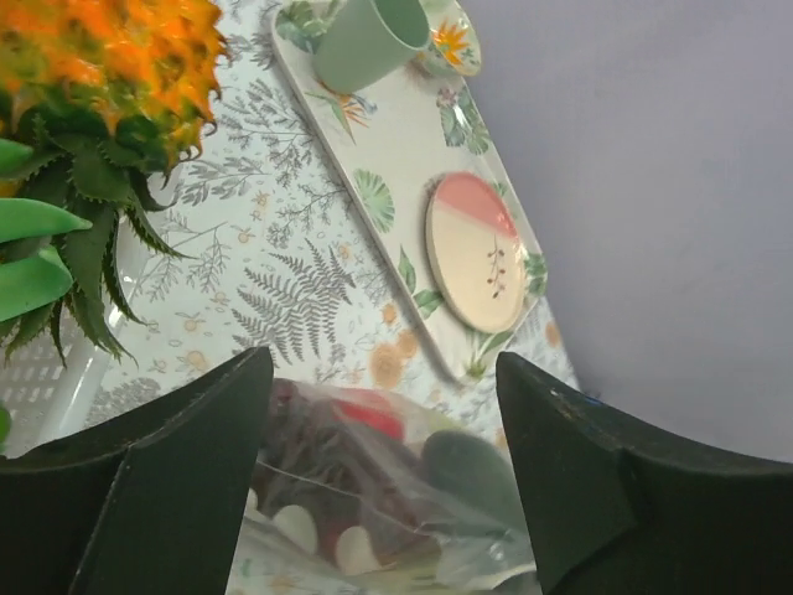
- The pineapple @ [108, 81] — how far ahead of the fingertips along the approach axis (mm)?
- 103 mm
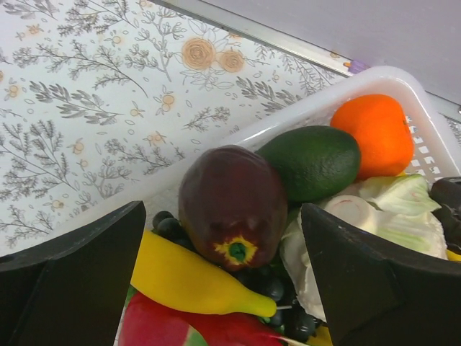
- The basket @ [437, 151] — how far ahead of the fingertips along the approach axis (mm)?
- 90 mm
